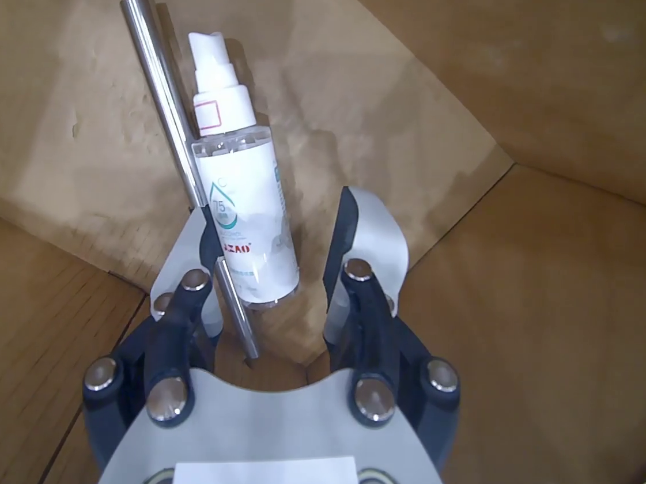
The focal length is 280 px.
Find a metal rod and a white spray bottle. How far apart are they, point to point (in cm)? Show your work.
Metal rod: pixel (140, 13), depth ≈ 12.4 cm
White spray bottle: pixel (235, 151), depth ≈ 12.9 cm
Gap in the image plane ≈ 7.9 cm
Depth gap = 12.9 - 12.4 = 0.5 cm
Distance = √(gap in the image plane² + depth gap²) = √(7.9² + 0.5²) = 7.9 cm
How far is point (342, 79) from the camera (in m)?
0.15
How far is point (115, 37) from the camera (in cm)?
14.0
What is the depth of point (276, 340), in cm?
22.3
